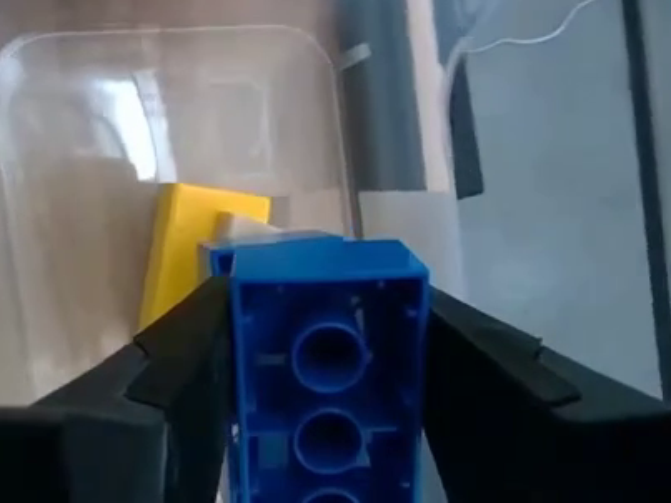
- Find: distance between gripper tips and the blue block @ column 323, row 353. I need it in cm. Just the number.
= 1.9
